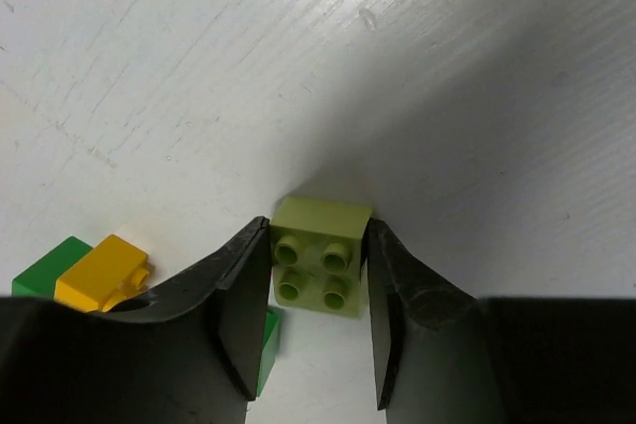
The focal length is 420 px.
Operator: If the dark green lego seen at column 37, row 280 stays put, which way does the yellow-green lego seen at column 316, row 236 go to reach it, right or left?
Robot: left
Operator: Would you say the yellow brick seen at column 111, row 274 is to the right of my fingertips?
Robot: no
